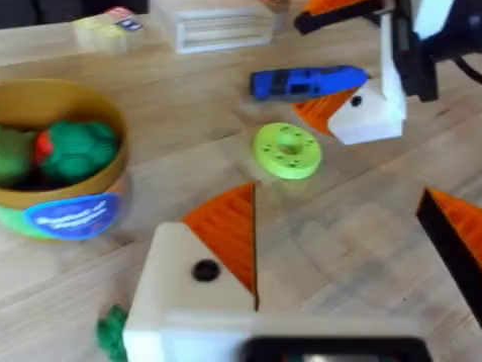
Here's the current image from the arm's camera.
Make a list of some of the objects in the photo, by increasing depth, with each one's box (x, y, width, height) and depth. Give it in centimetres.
1. dark green object: [97, 304, 30, 58]; 29.2 cm
2. dark green object: [40, 120, 78, 64]; 29.8 cm
3. red toy: [34, 130, 20, 36]; 33.0 cm
4. lime green ring: [252, 122, 69, 57]; 48.9 cm
5. blue tool: [250, 66, 118, 36]; 54.6 cm

